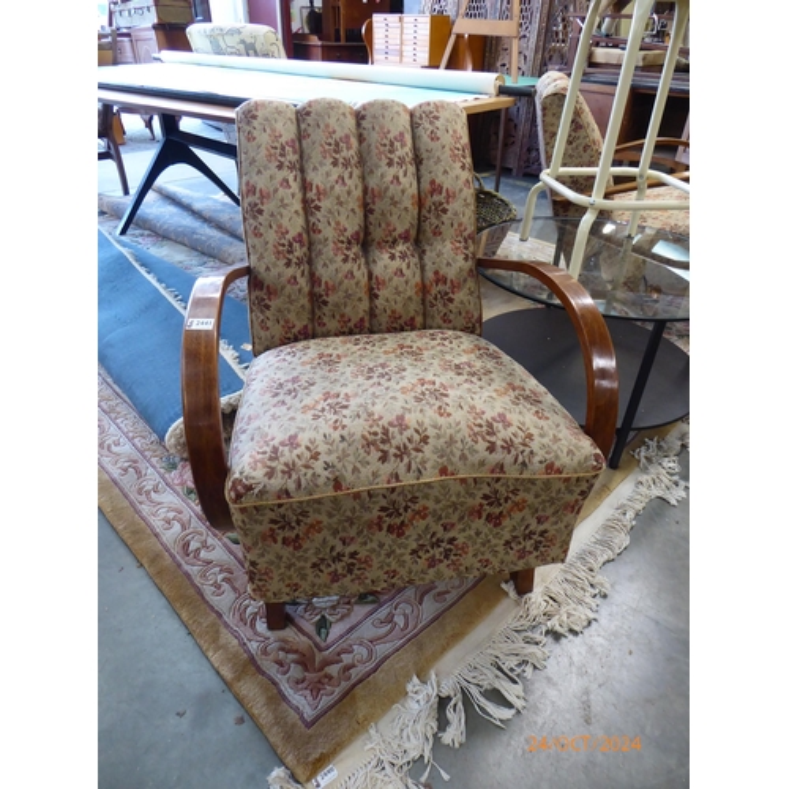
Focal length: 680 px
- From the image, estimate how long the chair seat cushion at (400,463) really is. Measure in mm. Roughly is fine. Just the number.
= 560
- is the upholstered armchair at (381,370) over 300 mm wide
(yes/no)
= Yes.
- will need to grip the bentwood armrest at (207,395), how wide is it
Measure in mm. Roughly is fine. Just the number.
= 49
